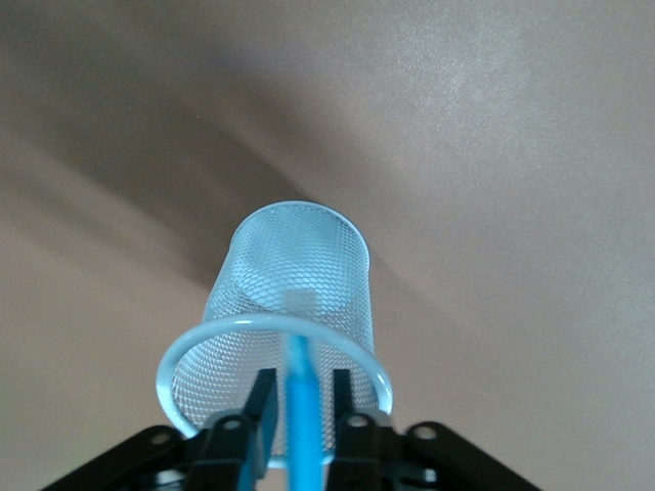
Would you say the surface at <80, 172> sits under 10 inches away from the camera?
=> yes
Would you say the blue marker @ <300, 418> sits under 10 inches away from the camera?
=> yes
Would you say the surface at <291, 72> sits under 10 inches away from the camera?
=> yes
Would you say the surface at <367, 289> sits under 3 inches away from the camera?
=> no
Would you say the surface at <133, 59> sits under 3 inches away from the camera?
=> no
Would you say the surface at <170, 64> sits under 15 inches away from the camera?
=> yes
